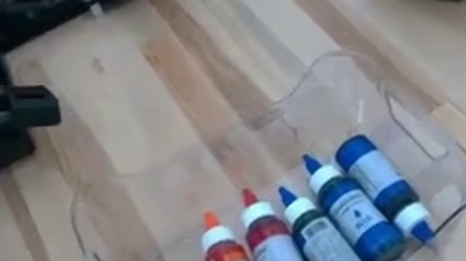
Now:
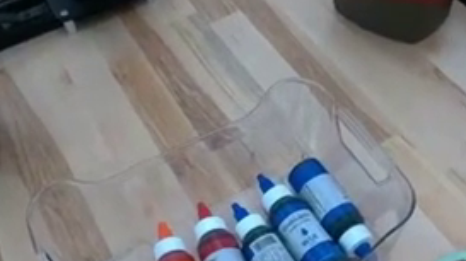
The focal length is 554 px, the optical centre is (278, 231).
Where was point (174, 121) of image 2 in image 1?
[212, 103]
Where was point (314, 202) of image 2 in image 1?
[365, 181]
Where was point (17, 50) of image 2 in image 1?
[46, 38]
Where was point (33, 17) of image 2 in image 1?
[58, 4]
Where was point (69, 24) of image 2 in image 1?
[95, 8]
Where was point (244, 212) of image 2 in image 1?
[292, 196]
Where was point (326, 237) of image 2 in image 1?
[381, 219]
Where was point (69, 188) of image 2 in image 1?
[109, 180]
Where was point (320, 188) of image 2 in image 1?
[370, 166]
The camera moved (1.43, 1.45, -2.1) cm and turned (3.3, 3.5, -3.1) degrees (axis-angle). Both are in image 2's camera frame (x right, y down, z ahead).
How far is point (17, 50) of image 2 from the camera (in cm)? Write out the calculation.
Match in image 1: (46, 38)
Lens distortion: small
With the camera's turn undone = (46, 38) rotated by (-3.3, -3.5, 3.1) degrees = (20, 55)
Parallax in y = 55 - 50 = 5 px, too small to triangulate
Depth ~ 67.6 cm
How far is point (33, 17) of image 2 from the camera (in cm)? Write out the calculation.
Match in image 1: (58, 4)
Lens distortion: small
With the camera's turn undone = (58, 4) rotated by (-3.3, -3.5, 3.1) degrees = (35, 23)
Parallax in y = 23 - 17 = 6 px, too small to triangulate
Depth ~ 67.5 cm
